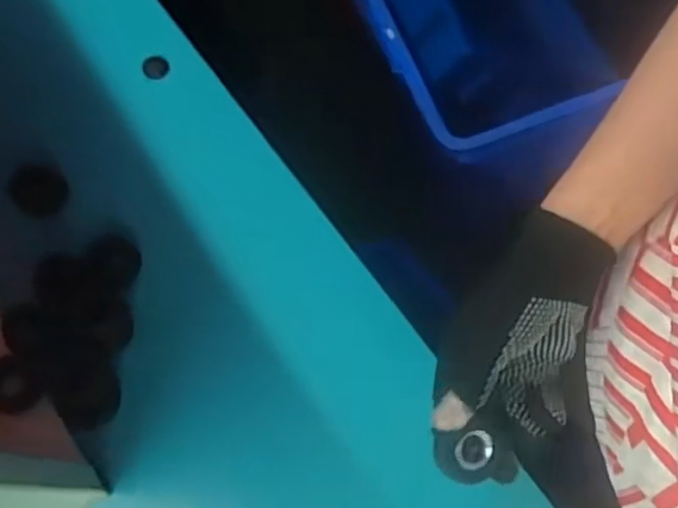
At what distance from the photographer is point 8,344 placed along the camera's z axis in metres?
0.558

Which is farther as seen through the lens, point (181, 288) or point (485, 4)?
point (485, 4)

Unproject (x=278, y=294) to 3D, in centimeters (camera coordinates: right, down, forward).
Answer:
(-4.5, 3.2, 57.6)

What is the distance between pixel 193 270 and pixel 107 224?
0.250ft

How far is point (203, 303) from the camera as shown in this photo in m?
0.578

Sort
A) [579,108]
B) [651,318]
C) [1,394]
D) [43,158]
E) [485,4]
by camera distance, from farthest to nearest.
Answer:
[485,4], [579,108], [43,158], [1,394], [651,318]

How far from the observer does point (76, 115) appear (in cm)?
64.4

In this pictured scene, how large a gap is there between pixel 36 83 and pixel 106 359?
0.827ft

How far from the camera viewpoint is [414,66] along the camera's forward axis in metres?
1.106

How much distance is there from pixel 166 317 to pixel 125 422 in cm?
8.3

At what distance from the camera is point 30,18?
69.1cm

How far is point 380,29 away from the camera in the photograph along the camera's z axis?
44.99 inches

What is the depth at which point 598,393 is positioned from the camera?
0.401 metres

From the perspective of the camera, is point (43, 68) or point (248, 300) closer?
point (248, 300)

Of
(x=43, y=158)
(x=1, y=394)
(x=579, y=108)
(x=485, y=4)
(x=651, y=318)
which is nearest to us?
(x=651, y=318)

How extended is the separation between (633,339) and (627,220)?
0.206ft

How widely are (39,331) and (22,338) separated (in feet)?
0.042

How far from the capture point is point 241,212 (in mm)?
588

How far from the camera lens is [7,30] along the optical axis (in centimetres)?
69.2

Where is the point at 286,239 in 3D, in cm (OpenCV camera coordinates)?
(-3.9, -0.9, 58.1)

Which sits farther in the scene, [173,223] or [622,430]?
[173,223]

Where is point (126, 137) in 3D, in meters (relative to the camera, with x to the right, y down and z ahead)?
(-0.167, -0.091, 0.631)

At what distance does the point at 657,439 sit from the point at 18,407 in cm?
43.4
